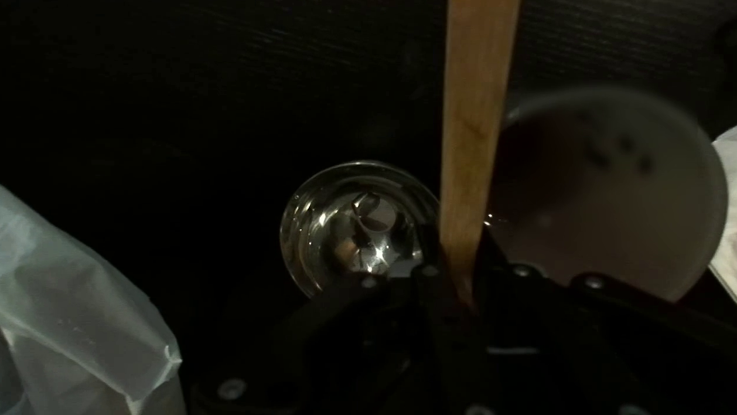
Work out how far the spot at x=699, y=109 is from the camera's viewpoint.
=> Somewhere near 0.290 meters.
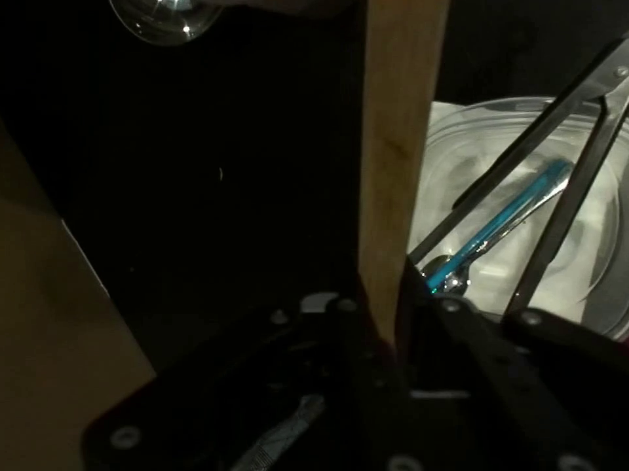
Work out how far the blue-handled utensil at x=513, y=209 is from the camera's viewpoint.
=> Somewhere near 0.350 meters.
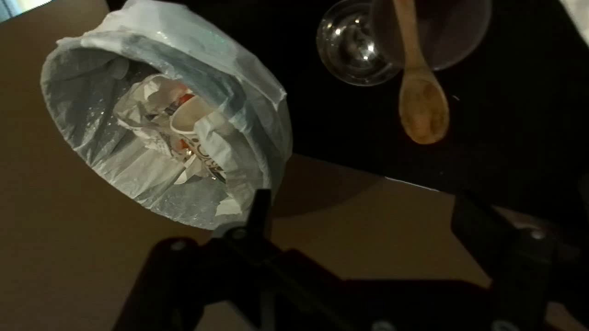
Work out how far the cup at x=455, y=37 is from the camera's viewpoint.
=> Somewhere near 0.325 meters.
